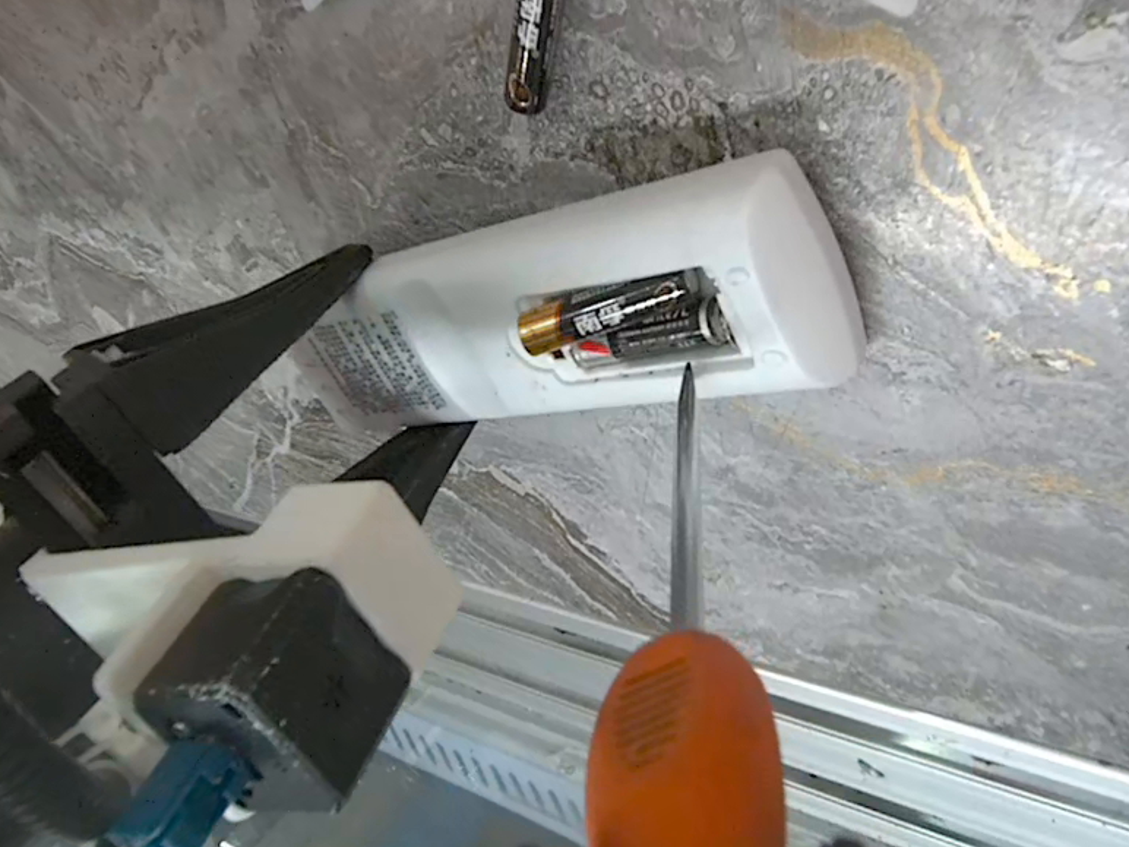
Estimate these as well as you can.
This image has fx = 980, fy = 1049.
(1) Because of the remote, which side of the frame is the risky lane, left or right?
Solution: right
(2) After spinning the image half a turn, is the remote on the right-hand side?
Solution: no
